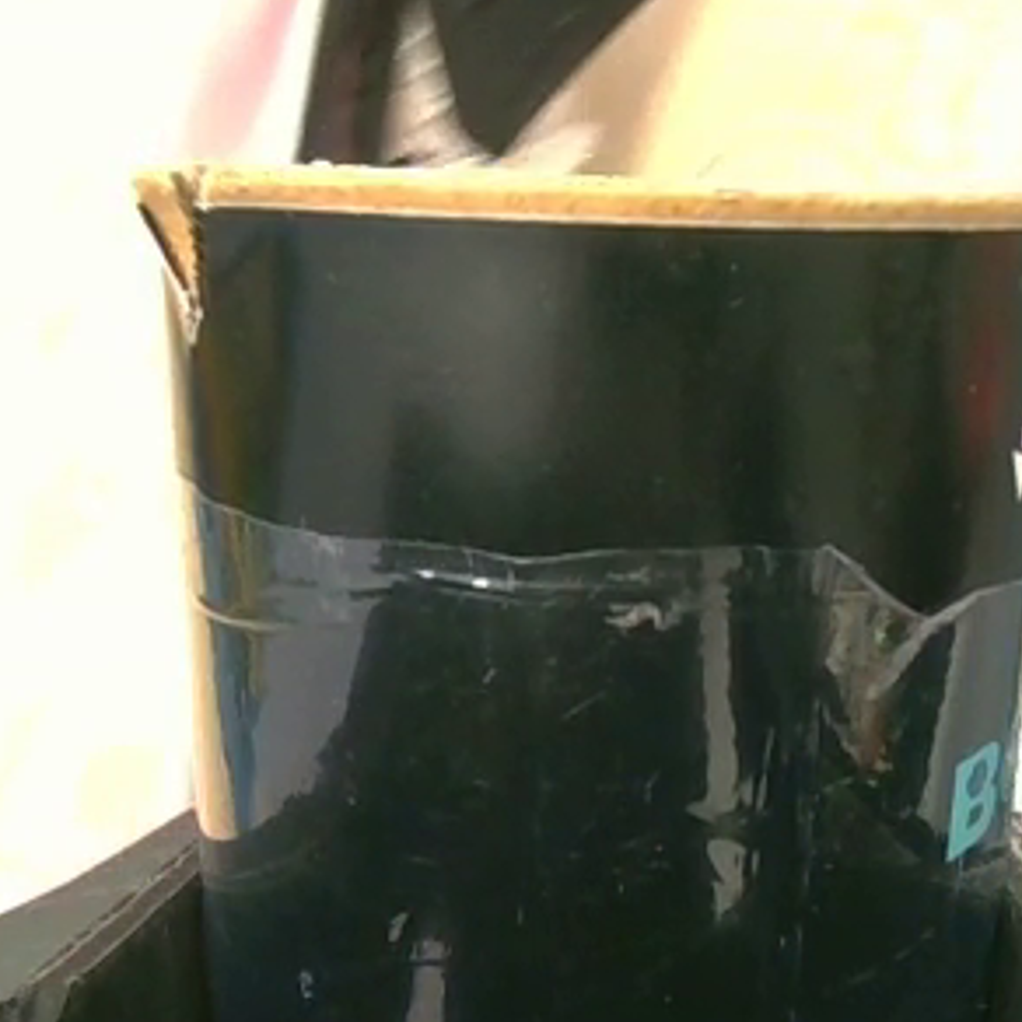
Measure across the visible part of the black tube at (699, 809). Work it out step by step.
Real size: about 5.9 cm
Edges: (202, 786), (1002, 824)
Size in pixels = sqrt((1002 - 202)^2 + (824 - 786)^2) = 801 px
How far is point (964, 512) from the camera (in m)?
0.090
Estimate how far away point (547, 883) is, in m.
0.086
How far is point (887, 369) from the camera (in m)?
0.083
